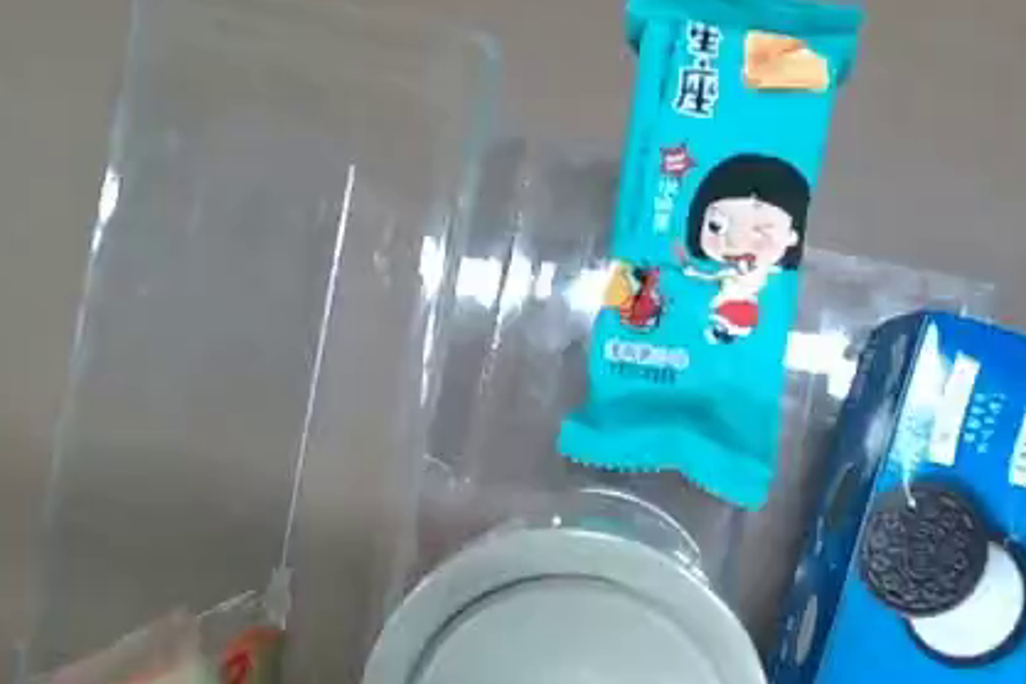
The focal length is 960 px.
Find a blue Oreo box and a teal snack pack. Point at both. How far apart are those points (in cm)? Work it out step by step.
Blue Oreo box: at (973, 421), depth: about 27.1 cm
Teal snack pack: at (744, 70), depth: about 22.5 cm
Difference across the image: about 10.8 cm
Depth difference = 27.1 - 22.5 = 4.6 cm
Straight-line distance = sqrt(difference across the image^2 + depth difference^2) = sqrt(10.8^2 + 4.6^2) = 11.7 cm
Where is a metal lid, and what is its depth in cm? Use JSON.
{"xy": [557, 631], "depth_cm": 16.0}
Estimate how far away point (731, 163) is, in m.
0.22
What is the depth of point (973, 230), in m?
0.35
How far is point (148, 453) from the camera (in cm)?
34.3
